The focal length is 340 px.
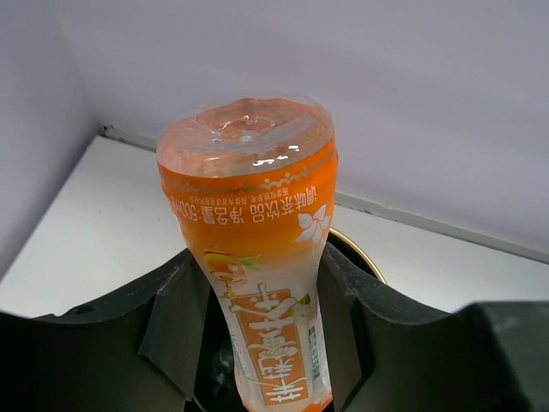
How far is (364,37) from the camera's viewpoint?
0.422 metres

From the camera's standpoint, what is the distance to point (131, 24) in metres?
0.472

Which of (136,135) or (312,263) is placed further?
(136,135)

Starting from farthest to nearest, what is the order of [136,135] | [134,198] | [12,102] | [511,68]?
[136,135], [134,198], [12,102], [511,68]

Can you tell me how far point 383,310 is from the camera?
0.072 meters

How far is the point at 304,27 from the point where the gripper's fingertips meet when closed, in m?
0.376

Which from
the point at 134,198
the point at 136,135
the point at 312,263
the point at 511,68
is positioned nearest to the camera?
the point at 312,263

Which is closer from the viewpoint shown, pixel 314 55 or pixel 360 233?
pixel 314 55

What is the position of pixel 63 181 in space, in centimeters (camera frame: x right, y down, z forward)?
(-39.3, -5.4, 61.3)

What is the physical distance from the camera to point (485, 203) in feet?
2.094

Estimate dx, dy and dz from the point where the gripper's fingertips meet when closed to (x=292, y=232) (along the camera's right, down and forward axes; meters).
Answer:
(0.011, -0.010, -0.047)

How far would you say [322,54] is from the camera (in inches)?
17.84

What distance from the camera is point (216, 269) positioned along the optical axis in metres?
0.110

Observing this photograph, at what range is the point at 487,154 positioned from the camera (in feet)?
1.775

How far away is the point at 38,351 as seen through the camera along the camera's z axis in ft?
0.149

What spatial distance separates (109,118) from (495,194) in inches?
29.48

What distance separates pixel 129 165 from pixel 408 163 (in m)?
0.520

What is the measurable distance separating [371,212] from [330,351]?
60.6 cm

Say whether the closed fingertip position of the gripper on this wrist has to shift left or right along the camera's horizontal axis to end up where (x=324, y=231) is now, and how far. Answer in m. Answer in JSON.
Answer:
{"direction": "right", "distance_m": 0.022}

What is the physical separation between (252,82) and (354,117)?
0.169 m

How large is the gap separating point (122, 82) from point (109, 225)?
246 mm

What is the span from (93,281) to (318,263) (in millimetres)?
524

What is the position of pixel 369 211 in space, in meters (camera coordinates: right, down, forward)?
(0.189, 0.001, 0.687)

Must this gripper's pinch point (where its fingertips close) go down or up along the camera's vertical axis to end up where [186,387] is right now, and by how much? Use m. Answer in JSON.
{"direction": "down", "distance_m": 0.039}

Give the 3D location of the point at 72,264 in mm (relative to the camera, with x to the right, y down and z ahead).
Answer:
(-332, 88, 541)

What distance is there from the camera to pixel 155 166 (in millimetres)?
655
